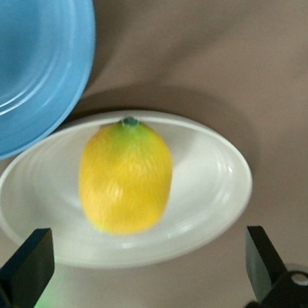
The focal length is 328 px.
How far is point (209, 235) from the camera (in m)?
0.319
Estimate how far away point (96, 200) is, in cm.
21.2
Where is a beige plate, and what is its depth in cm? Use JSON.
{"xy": [212, 187], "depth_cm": 28.9}
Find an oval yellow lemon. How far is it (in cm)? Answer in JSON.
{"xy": [127, 175], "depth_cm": 20.5}
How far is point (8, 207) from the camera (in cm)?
25.6
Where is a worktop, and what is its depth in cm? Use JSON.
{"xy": [306, 35], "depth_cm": 21.5}
